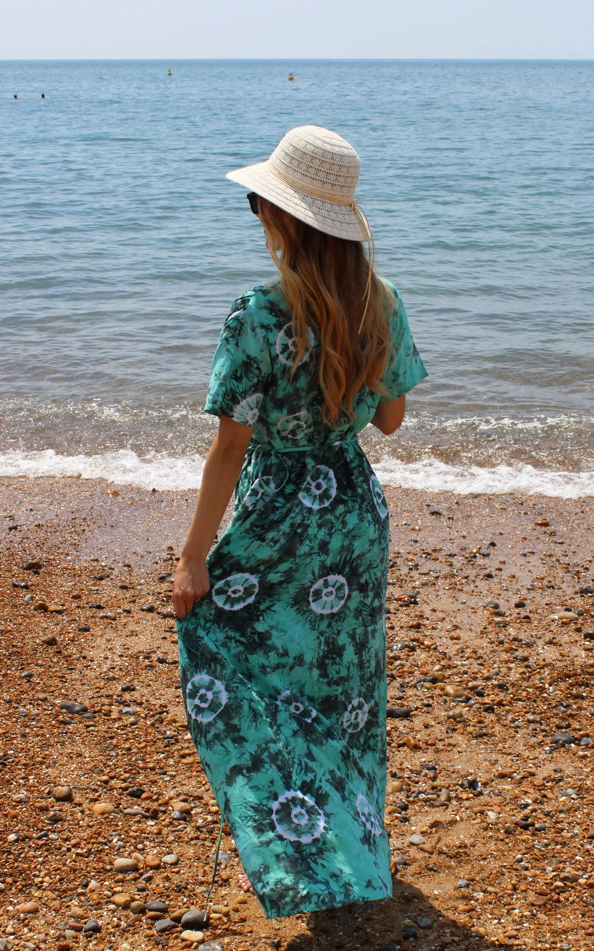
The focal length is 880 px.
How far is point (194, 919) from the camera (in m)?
2.605
